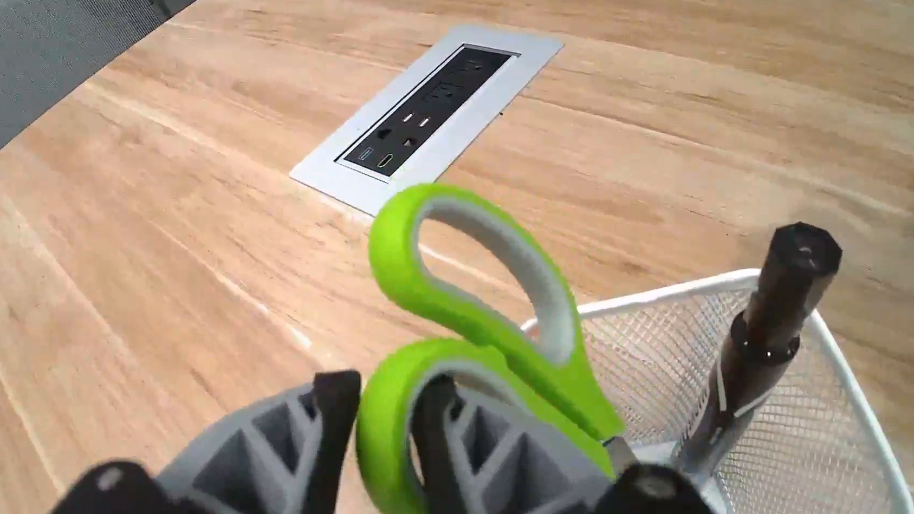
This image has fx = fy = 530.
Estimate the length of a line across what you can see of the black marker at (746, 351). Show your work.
Actual size ≈ 1.7 cm
Opposite edges: (724, 341), (785, 370)
Size in the image = √((785 - 724)² + (370 - 341)²) = 68 px
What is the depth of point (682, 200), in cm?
31.9
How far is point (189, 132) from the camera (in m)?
0.533
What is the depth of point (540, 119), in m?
0.403
